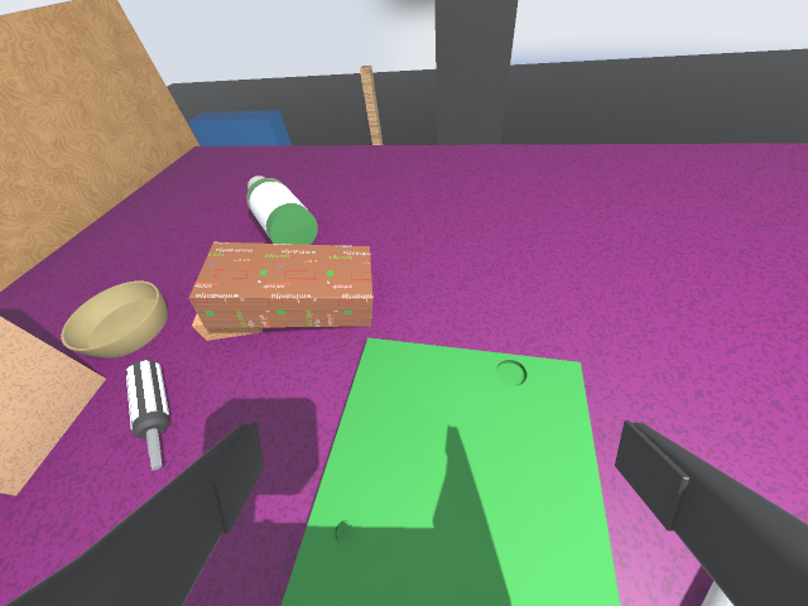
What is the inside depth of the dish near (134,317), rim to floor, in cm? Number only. 2.1
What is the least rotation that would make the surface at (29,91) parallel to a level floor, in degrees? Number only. 90
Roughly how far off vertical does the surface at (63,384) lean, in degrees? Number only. 0
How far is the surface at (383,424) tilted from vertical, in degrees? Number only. 90
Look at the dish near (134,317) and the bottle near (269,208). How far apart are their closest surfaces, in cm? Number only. 12.0
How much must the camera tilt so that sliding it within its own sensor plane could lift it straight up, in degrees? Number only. 49
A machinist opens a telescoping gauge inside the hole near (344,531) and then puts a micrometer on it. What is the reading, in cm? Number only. 1.1
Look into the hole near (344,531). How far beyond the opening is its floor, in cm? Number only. 0.4
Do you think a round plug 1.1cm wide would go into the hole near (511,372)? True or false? true
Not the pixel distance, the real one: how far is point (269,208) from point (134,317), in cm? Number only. 17.7
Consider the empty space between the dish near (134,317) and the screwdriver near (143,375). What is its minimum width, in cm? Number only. 3.2
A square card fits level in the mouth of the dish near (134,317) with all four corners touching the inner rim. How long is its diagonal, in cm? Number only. 8.1
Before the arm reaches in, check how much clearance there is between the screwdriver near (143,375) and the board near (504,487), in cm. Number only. 11.6
